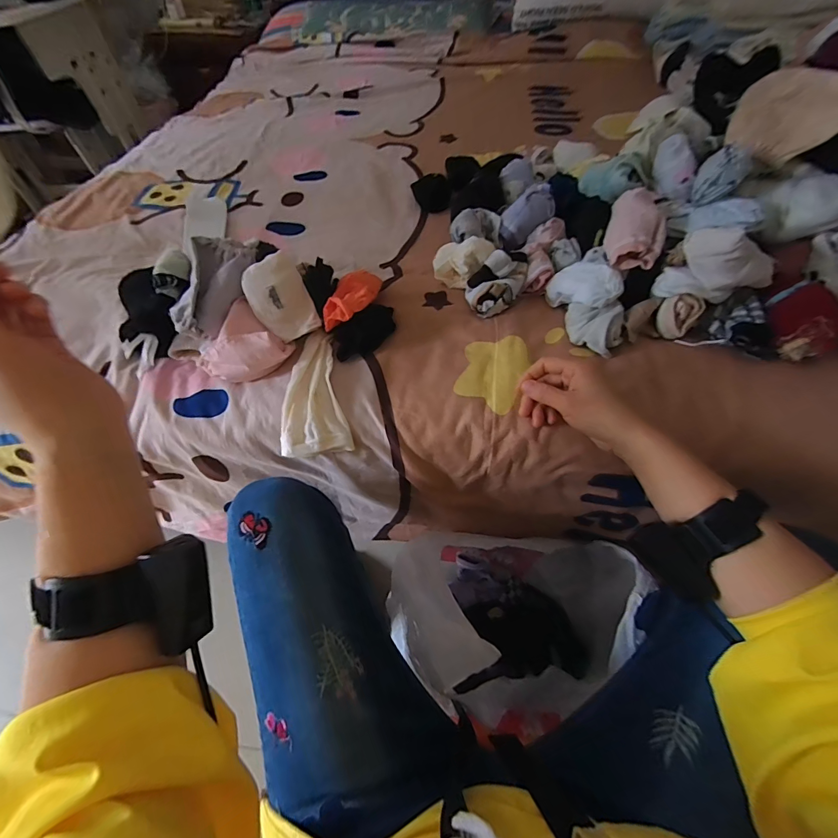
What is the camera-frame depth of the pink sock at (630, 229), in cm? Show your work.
Edge pixels: (635, 188), (635, 268)
Physical size across the line of sight ≈ 10.0 cm
Apparent size = 268 - 188 = 80 px
Focal length ≈ 400 px
Depth = focal length * physical size / apparent size = 400 * 10.0 / 80 = 50.0 cm
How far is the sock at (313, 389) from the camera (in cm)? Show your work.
Edge pixels: (315, 331), (333, 452)
Physical size across the line of sight ≈ 14.8 cm
Apparent size = sqrt((333 - 315)^2 + (452 - 331)^2) = 122 px
Depth = focal length * physical size / apparent size = 400 * 14.8 / 122 = 48.5 cm
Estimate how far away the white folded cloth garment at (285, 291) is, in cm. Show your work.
Edge pixels: (261, 260), (299, 338)
Physical size across the line of sight ≈ 10.7 cm
Apparent size = sqrt((299 - 261)^2 + (338 - 260)^2) = 87 px
Depth = focal length * physical size / apparent size = 400 * 10.7 / 87 = 49.2 cm
